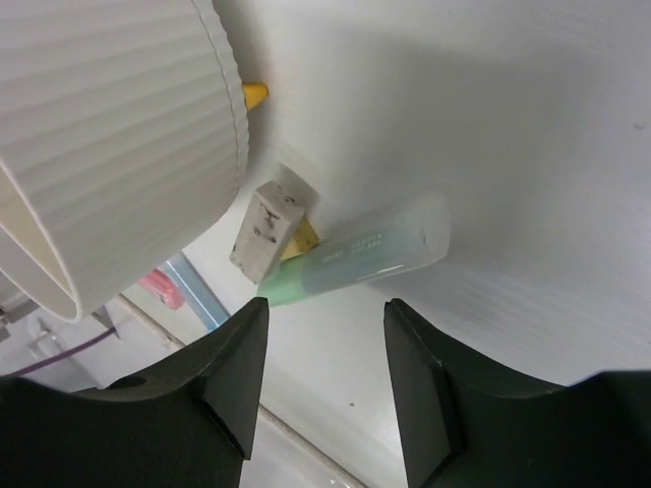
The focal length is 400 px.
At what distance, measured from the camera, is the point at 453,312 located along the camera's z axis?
166 mm

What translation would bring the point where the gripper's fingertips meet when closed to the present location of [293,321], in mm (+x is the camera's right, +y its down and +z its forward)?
(-22, 24, 100)

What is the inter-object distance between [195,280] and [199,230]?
0.137 m

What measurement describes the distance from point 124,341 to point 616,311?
0.560 meters

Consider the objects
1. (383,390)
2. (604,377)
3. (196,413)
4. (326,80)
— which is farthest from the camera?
(383,390)

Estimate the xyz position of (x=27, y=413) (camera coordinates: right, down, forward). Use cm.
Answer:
(-2.7, 1.4, 3.5)

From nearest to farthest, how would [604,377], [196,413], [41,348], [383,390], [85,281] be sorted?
[604,377]
[196,413]
[85,281]
[383,390]
[41,348]

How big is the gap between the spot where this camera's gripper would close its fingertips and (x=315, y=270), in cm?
2.9

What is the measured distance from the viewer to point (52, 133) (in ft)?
0.308

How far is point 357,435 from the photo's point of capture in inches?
11.35

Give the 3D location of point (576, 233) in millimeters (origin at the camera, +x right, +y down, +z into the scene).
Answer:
(73, -5, 119)

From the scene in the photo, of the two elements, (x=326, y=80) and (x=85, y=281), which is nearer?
(x=85, y=281)

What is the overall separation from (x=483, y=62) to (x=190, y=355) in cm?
10.6

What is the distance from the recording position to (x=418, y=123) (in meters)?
0.129

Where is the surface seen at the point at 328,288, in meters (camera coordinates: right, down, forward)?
(-0.002, 0.017, 0.176)

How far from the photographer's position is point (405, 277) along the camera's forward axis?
0.560ft

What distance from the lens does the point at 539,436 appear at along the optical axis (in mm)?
47

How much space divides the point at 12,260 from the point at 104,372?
2.446ft

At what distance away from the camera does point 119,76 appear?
0.105 metres

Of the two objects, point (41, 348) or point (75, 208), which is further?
point (41, 348)

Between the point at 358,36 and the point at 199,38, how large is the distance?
50mm

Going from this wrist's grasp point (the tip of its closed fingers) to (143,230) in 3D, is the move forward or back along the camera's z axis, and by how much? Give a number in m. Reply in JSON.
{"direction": "back", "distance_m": 0.021}

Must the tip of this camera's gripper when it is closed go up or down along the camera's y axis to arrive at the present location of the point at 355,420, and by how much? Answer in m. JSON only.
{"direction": "down", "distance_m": 0.098}

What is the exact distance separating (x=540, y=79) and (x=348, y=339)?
161mm

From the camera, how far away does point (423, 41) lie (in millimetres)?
114

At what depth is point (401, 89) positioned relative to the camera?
0.126m

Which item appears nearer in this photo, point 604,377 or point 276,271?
point 604,377
